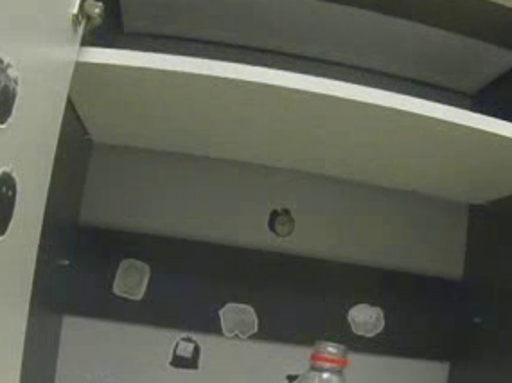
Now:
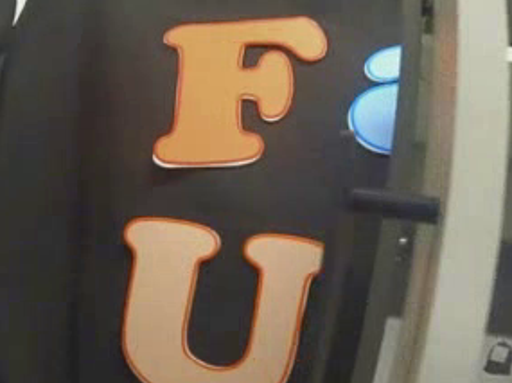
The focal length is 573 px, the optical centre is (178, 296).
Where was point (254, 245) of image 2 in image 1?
out of view
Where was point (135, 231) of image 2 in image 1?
out of view
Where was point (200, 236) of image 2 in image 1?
out of view
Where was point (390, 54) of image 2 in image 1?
hidden
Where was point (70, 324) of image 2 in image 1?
out of view
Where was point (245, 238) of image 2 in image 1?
out of view
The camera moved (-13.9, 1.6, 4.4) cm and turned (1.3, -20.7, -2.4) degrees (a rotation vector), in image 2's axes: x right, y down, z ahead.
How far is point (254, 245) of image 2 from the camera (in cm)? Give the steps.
Match in image 1: out of view, so can't triangulate
Depth by eye: about 86.2 cm
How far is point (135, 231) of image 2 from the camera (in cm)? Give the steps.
Match in image 1: out of view, so can't triangulate
Depth by eye: about 91.7 cm
